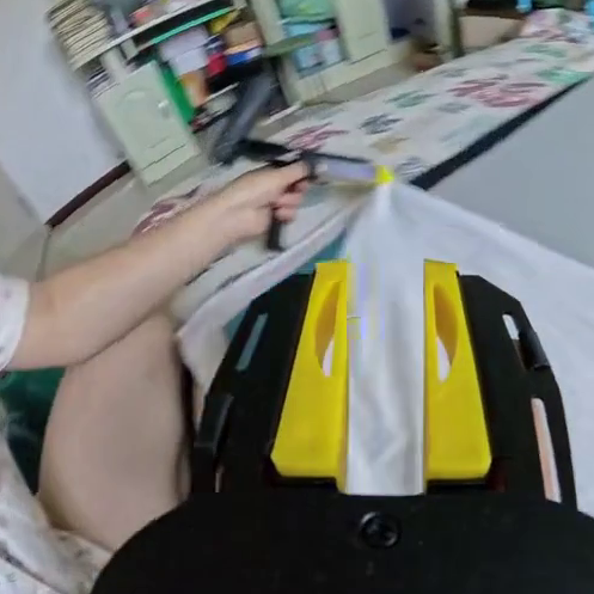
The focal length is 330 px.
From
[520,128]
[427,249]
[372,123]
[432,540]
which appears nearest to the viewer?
[432,540]

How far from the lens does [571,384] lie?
0.24 meters

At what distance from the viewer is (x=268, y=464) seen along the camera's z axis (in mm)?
67

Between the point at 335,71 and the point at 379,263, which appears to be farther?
the point at 335,71

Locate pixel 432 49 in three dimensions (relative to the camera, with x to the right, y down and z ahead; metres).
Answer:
(1.128, -2.319, 2.448)

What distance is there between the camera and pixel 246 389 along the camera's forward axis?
8.2 cm

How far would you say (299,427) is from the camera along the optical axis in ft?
0.24

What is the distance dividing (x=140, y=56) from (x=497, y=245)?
3.16 metres

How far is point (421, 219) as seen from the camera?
1.595 feet

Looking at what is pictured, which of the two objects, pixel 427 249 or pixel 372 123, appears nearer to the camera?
pixel 427 249

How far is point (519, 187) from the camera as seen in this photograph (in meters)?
0.46

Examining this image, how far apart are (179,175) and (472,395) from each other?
3.04 meters

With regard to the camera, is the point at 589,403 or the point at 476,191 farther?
the point at 476,191

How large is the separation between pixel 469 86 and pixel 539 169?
568mm

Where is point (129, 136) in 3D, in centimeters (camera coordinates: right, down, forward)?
(-147.5, -127.9, 254.9)

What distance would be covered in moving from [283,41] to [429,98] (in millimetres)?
2100

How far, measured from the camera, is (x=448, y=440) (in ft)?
0.20

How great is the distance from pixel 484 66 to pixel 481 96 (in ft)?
1.18

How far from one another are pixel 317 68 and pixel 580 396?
344.3 cm

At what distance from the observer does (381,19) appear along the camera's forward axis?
8.447 feet

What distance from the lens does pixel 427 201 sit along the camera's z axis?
1.653ft

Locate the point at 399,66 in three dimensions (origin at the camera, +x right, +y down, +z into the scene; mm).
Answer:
(925, -2352, 2833)

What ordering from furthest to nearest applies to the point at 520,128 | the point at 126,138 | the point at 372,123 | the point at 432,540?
the point at 126,138 → the point at 372,123 → the point at 520,128 → the point at 432,540
